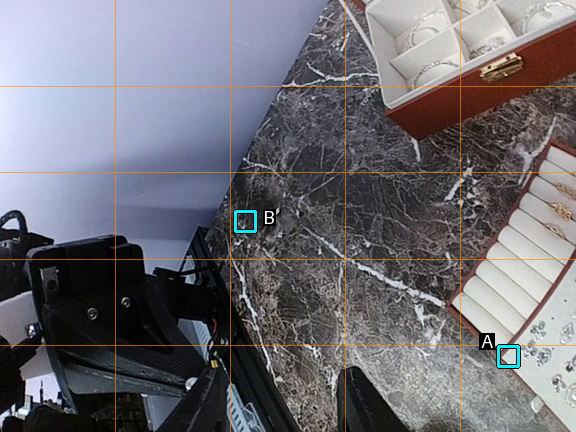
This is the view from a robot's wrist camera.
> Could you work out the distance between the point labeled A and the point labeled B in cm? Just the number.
44.4
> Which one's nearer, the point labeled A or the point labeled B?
point labeled A
